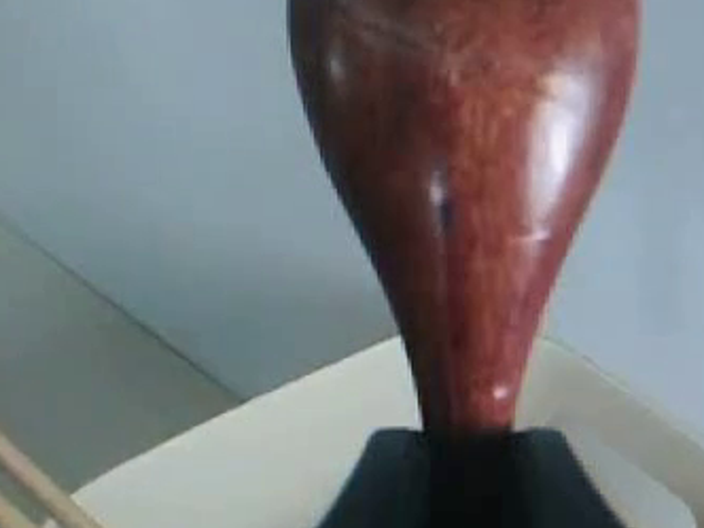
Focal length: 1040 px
Quick one: depth of the cream bin at [274, 514] (cm)?
Looks like 39.7 cm.

Between the cream bin at [274, 514] and the dark wooden spoon at [465, 109], what's the distance (cm)?
That's roughly 31.4 cm.

Estimate how far from the lens the dark wooden spoon at [465, 109] is. [cm]
Around 10.5 cm.

As seen in the photo, which lies farther from the camera: the spot at pixel [5, 126] or the spot at pixel [671, 461]?
Looks like the spot at pixel [5, 126].

So how far away from us is the spot at pixel [81, 242] in this picture (cm)?
63.2 cm, roughly.

